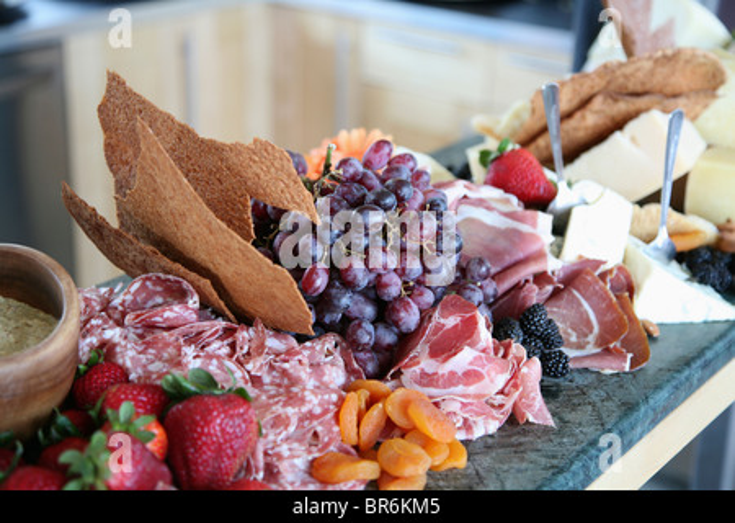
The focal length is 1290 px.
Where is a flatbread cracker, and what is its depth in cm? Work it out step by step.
Position in the image: (201, 160)
Edge pixels: (98, 113), (317, 214)
Apparent size = √((317 − 98)² + (214 − 113)²) = 241 px
True size ≈ 14.0 cm
Depth = focal length × true size ÷ apparent size = 1290 × 14.0 ÷ 241 = 74.9 cm
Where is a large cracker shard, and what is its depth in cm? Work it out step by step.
Position in the image: (193, 211)
Edge pixels: (98, 113), (311, 319)
Apparent size = √((311 − 98)² + (319 − 113)²) = 296 px
True size ≈ 17.1 cm
Depth = focal length × true size ÷ apparent size = 1290 × 17.1 ÷ 296 = 74.5 cm
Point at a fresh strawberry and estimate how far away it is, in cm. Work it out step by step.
Position in the image: (208, 432)
Edge pixels: (201, 370), (213, 489)
Apparent size = √((213 − 201)² + (489 − 370)²) = 120 px
True size ≈ 5.9 cm
Depth = focal length × true size ÷ apparent size = 1290 × 5.9 ÷ 120 = 63.4 cm
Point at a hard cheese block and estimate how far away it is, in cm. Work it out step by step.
Position in the image: (637, 157)
Edge pixels: (569, 178), (701, 138)
Apparent size = √((701 − 569)² + (178 − 138)²) = 138 px
True size ≈ 10.6 cm
Depth = focal length × true size ÷ apparent size = 1290 × 10.6 ÷ 138 = 99.1 cm
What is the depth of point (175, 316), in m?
0.735
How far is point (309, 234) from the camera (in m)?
0.749
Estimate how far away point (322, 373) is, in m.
0.730
